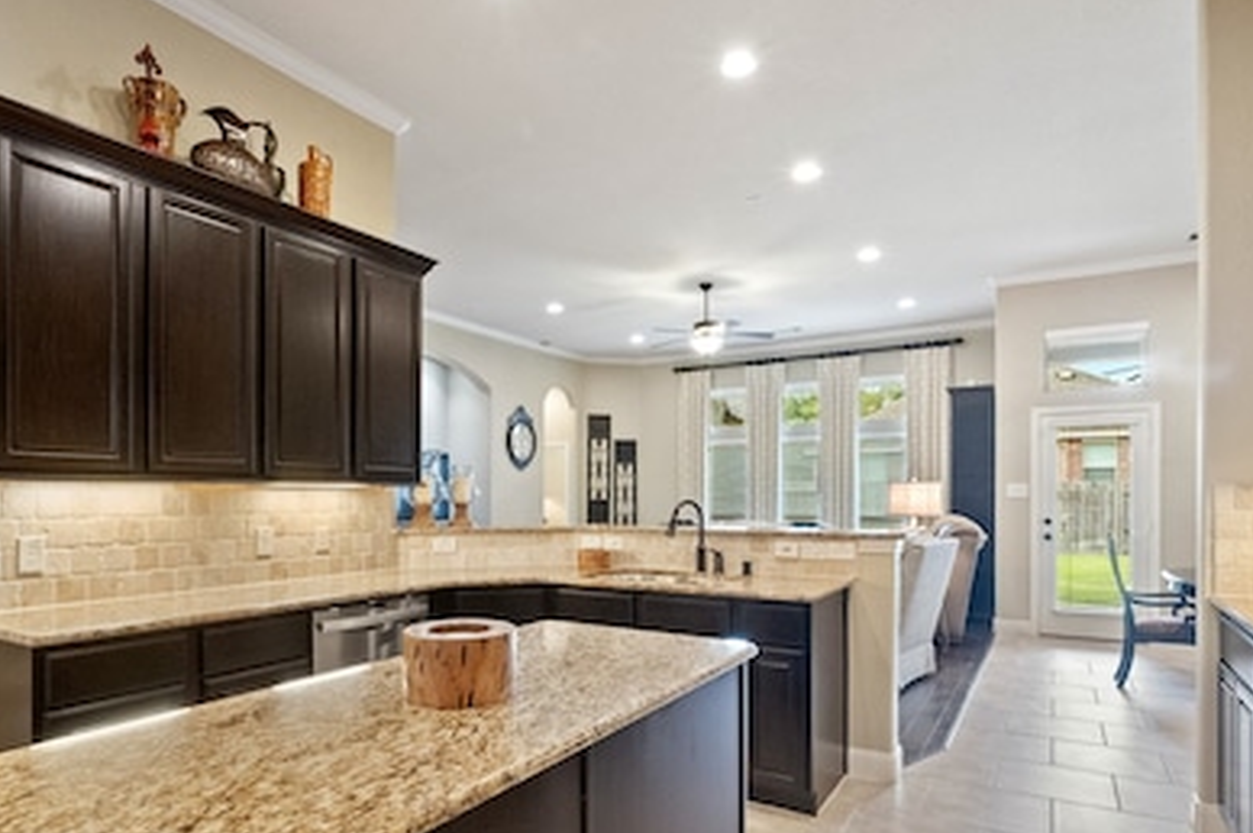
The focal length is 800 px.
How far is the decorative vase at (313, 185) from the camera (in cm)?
336.1
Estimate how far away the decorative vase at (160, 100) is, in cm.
280.3
